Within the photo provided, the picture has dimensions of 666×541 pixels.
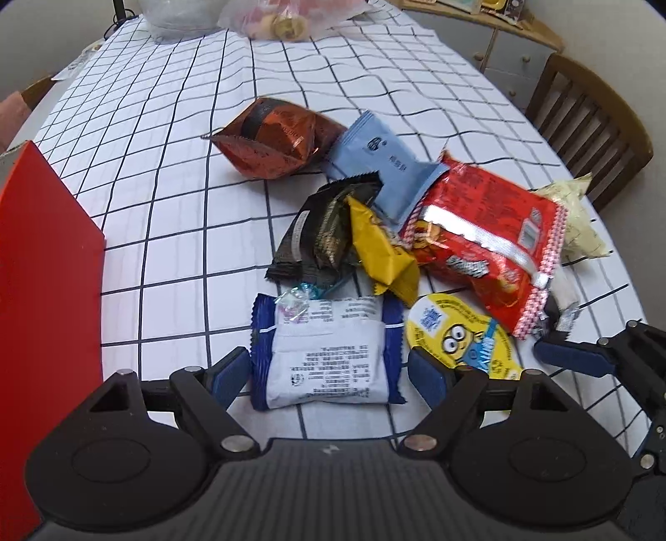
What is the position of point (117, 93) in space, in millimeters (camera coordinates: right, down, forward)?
(-302, -262, 308)

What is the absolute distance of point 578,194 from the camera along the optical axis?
0.183 m

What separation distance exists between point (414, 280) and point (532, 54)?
95.2cm

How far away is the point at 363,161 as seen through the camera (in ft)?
0.680

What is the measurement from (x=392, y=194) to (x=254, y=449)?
17.2 centimetres

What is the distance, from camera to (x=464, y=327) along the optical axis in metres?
0.169

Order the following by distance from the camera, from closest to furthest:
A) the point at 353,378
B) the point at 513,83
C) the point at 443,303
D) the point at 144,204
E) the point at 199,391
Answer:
1. the point at 199,391
2. the point at 353,378
3. the point at 443,303
4. the point at 144,204
5. the point at 513,83

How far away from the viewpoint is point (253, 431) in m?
0.148

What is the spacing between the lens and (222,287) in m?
0.185

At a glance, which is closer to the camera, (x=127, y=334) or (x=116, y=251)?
(x=127, y=334)

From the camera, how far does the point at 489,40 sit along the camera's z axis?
560mm

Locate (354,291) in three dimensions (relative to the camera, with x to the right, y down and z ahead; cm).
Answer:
(1.5, 0.9, 18.8)

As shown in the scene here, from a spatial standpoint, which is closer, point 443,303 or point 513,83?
point 443,303

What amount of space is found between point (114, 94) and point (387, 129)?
0.398 m

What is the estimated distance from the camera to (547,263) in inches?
6.45

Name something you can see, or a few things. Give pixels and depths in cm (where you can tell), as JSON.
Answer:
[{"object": "wooden chair", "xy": [591, 125]}, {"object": "checked tablecloth", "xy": [167, 233], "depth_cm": 20.2}, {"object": "yellow packet", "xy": [381, 250], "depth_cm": 15.1}, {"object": "red chip bag", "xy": [487, 241], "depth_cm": 16.5}, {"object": "brown foil packet", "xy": [271, 137], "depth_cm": 17.4}, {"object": "black packet", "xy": [321, 229], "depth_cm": 16.3}]

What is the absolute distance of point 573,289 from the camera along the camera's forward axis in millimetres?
171

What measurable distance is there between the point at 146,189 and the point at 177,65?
0.269 m
